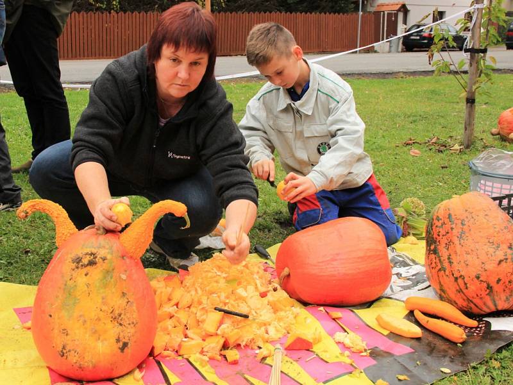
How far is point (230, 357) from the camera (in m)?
2.224
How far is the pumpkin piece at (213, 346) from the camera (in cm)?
227.3
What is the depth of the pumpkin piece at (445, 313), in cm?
259.6
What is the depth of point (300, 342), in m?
2.326
